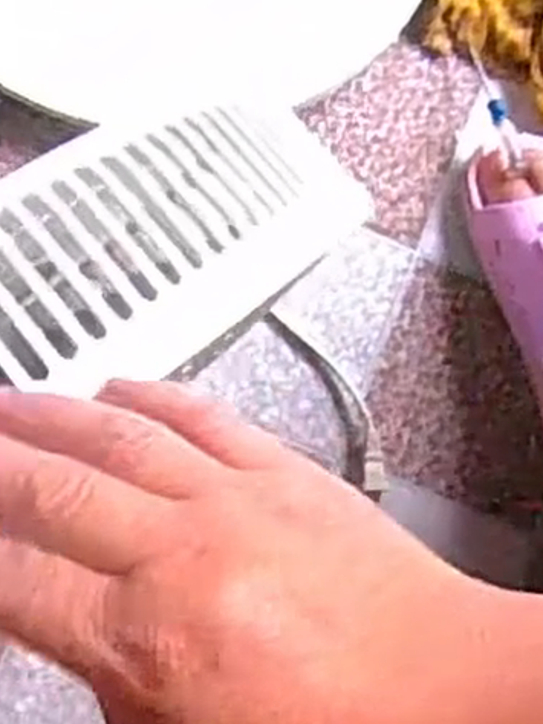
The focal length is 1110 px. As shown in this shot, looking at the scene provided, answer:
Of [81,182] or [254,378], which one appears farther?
[254,378]

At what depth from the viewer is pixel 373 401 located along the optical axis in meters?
0.711

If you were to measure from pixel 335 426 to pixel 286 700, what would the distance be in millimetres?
462

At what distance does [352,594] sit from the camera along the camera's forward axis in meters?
0.259

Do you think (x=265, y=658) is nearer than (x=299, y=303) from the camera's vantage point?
Yes

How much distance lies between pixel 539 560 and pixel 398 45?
1.141 feet

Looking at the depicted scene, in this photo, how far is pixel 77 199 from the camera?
344 millimetres

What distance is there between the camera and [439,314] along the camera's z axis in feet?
2.345

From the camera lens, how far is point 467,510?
712 millimetres

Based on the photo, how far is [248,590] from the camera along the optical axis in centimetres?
25.4

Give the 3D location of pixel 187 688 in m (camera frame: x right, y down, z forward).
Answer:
(-0.018, 0.071, 0.248)

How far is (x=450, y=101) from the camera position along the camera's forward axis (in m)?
0.720

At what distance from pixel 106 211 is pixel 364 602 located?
15.2cm

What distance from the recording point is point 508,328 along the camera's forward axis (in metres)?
0.712

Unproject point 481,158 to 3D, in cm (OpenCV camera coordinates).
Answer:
(13.5, -13.1, 70.2)

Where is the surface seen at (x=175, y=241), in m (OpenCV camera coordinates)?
(-0.029, -0.038, 0.348)

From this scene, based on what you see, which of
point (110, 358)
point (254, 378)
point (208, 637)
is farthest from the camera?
point (254, 378)

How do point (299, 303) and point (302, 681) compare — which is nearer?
point (302, 681)

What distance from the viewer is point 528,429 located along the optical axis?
71.0cm

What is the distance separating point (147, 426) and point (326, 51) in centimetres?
48.9

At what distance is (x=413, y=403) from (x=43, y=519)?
46.8 centimetres

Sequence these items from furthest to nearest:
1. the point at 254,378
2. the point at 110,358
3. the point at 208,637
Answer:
the point at 254,378 → the point at 110,358 → the point at 208,637

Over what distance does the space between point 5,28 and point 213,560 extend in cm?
52.1
